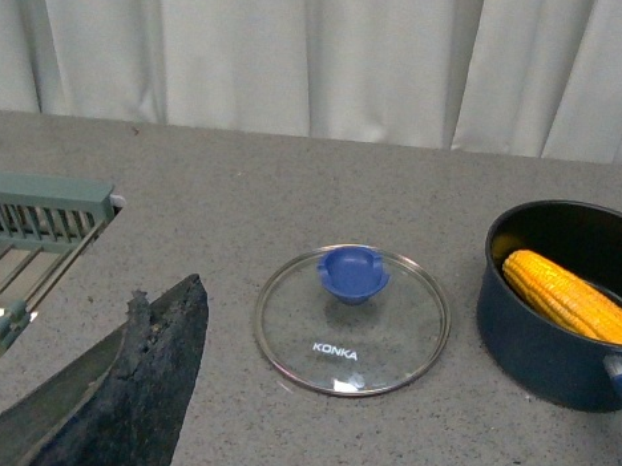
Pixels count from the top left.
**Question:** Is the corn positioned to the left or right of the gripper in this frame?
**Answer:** right

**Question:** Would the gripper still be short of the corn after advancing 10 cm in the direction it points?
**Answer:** yes

